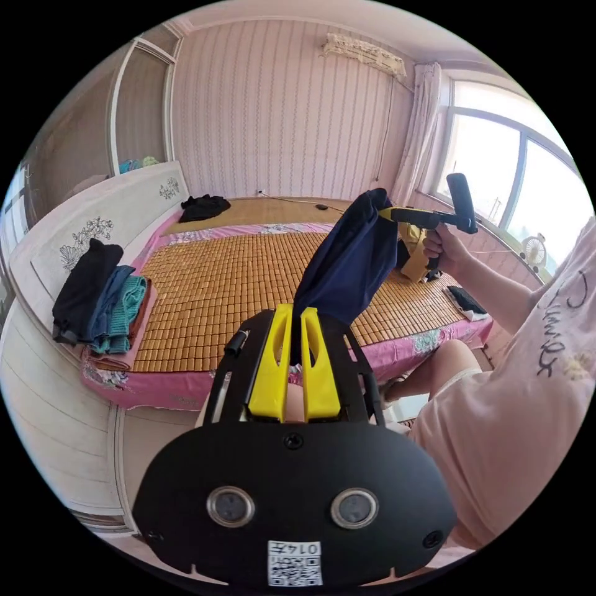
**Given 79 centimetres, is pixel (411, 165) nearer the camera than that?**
no

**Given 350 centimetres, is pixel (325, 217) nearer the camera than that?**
yes

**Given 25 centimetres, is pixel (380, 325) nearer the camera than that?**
no

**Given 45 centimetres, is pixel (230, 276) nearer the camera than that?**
no

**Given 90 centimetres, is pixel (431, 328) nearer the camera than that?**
yes

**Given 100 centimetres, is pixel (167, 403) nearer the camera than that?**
yes

